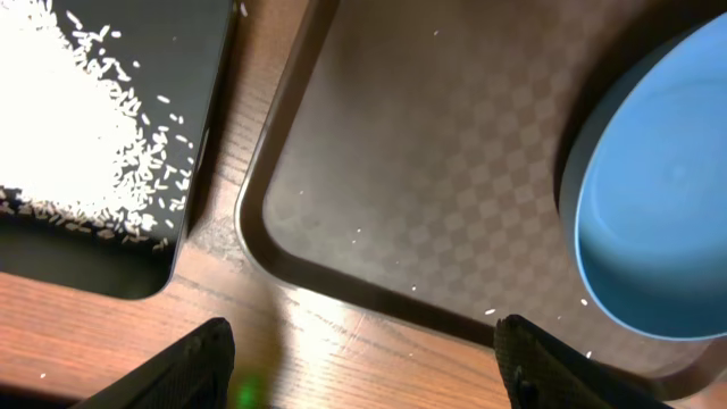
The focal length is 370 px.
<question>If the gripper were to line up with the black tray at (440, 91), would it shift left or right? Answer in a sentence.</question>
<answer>The side of the gripper that the black tray at (440, 91) is on is the right.</answer>
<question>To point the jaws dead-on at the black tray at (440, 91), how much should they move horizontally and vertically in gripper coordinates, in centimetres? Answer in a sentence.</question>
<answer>To center the black tray at (440, 91) on the tool axis, the gripper moves 4.4 cm to the right and 3.7 cm up.</answer>
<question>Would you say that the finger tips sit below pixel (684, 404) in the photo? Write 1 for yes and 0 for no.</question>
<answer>0.</answer>
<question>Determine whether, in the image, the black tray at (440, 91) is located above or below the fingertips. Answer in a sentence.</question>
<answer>In the image, the black tray at (440, 91) is above the fingertips.</answer>
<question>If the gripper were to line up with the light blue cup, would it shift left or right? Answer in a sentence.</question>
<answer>The side of the gripper that the light blue cup is on is the right.</answer>
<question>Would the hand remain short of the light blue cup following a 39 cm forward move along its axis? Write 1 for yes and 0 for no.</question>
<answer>0</answer>
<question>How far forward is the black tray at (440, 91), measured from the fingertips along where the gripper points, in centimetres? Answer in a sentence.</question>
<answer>The gripper's remaining advance to be level with the black tray at (440, 91) is 15.6 cm.</answer>
